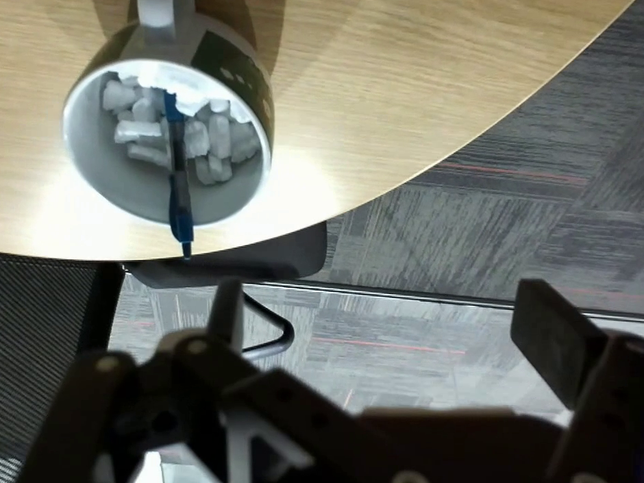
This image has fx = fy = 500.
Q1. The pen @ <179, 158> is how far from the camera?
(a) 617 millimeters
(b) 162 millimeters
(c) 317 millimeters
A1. c

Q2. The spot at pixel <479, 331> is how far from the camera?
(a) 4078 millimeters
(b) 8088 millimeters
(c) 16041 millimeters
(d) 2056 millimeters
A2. d

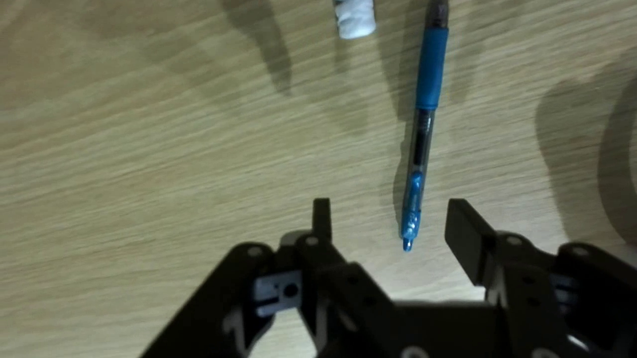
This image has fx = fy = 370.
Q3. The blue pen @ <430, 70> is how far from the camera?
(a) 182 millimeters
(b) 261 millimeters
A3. a

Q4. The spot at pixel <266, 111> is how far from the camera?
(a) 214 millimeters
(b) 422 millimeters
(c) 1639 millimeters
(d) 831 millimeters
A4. a

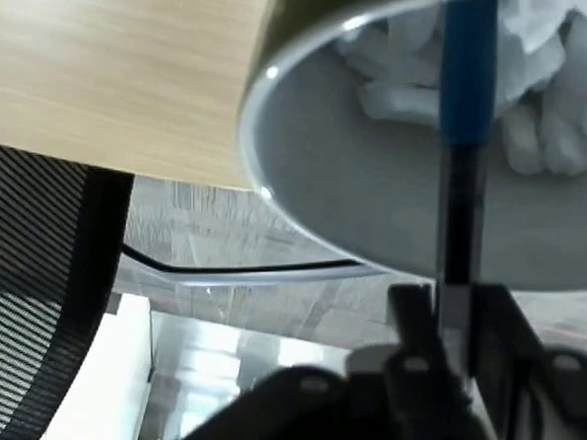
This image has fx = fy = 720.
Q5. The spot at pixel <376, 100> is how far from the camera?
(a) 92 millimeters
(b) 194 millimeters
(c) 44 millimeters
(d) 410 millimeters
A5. b

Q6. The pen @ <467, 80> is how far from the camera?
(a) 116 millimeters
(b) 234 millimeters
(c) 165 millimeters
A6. c

